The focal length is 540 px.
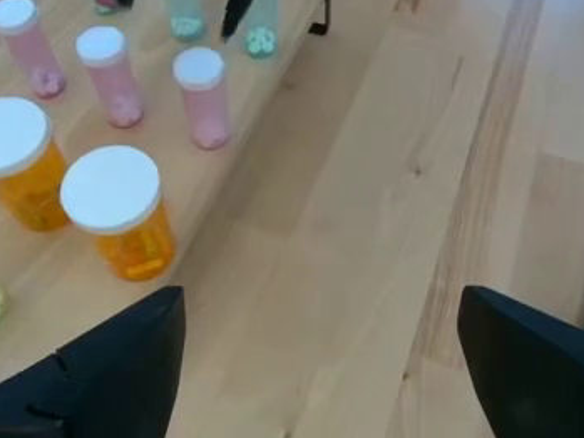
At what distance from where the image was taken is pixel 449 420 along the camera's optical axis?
303 millimetres

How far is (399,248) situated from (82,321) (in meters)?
0.20

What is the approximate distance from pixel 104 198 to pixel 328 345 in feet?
0.52

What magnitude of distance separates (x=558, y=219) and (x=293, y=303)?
190mm

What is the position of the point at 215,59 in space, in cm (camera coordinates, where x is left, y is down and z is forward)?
(4.2, -8.7, 29.3)

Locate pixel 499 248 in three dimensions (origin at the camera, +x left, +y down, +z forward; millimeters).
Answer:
(-135, 19, 360)

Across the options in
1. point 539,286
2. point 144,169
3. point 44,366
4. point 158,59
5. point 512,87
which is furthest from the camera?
point 512,87

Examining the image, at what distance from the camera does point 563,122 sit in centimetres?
41.9

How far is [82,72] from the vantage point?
371 mm

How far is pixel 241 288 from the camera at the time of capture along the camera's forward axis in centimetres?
33.8

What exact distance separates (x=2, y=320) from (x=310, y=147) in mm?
229

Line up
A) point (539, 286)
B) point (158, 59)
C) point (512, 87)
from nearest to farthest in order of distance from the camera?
point (539, 286) → point (158, 59) → point (512, 87)

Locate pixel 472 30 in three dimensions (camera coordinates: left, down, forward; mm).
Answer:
(-153, -160, 466)

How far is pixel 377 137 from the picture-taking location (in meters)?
0.40

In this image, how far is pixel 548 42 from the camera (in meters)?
0.46

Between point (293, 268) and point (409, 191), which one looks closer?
point (293, 268)

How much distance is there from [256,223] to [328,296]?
7.0cm

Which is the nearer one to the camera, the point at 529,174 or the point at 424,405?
the point at 424,405

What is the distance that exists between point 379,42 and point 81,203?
1.005 feet

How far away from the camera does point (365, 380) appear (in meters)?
0.31

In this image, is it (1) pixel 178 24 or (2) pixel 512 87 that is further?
(2) pixel 512 87

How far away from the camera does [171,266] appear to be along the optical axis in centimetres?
30.2

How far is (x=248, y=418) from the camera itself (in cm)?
29.9
